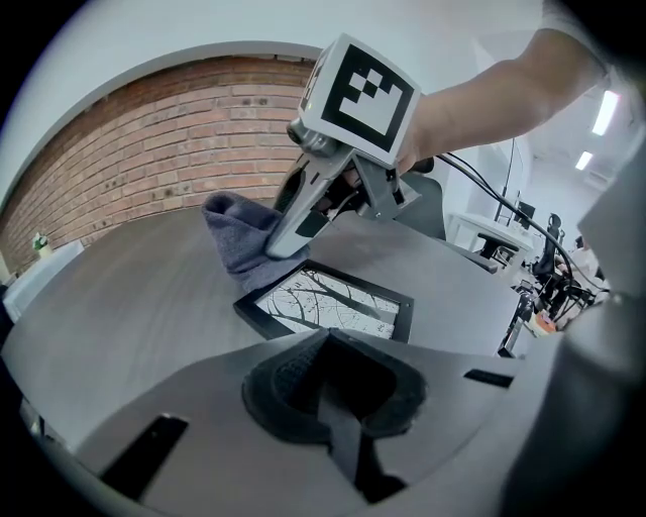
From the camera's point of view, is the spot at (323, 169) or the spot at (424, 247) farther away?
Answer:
spot at (424, 247)
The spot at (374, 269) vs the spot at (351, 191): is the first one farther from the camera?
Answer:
Yes
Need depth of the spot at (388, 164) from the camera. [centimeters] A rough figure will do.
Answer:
9
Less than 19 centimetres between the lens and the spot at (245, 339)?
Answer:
Yes
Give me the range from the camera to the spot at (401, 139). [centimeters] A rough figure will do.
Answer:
8
